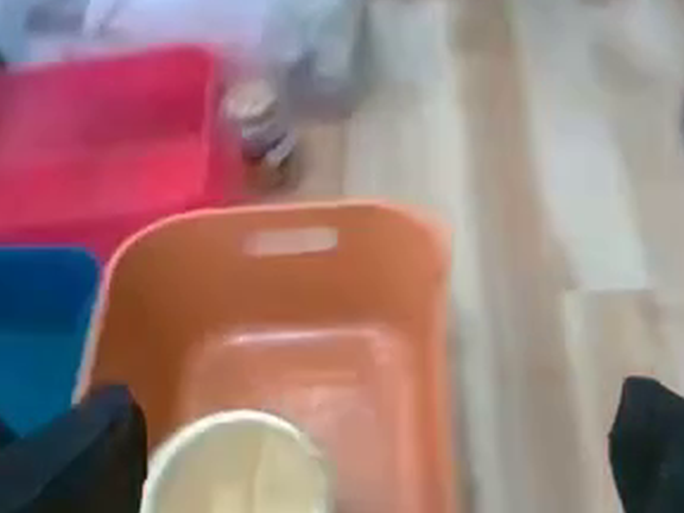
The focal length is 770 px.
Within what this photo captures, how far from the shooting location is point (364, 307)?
1.243 ft

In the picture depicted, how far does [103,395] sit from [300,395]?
27.6 centimetres

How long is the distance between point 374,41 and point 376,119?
0.263 feet

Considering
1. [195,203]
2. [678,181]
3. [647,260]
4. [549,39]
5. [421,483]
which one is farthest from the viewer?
[549,39]

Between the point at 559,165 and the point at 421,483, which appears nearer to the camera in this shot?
the point at 421,483

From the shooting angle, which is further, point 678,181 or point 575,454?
point 678,181

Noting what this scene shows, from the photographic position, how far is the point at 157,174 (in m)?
0.470

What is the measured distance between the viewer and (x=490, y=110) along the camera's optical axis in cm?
48.5

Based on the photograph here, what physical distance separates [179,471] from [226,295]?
0.149 metres

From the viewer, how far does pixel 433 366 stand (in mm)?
330

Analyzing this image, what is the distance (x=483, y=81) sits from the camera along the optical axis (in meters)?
0.501

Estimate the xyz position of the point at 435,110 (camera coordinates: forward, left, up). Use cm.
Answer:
(49.0, -5.8, 9.1)

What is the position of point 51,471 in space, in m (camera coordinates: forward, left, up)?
(0.074, 0.029, -0.021)

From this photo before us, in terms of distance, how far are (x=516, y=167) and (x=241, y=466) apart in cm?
28.2

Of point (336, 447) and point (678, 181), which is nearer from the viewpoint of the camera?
point (336, 447)

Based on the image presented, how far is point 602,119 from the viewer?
0.469 metres

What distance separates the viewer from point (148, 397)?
1.113 feet

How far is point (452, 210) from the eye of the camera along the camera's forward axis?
43.8 cm

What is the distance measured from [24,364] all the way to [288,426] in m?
0.220

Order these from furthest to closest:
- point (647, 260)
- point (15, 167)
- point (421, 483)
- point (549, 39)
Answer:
point (549, 39)
point (15, 167)
point (647, 260)
point (421, 483)

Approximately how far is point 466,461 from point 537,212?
0.504 feet

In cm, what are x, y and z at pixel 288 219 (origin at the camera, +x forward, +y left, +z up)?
(34.2, 2.4, 1.6)

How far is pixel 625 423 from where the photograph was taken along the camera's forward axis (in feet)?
0.335
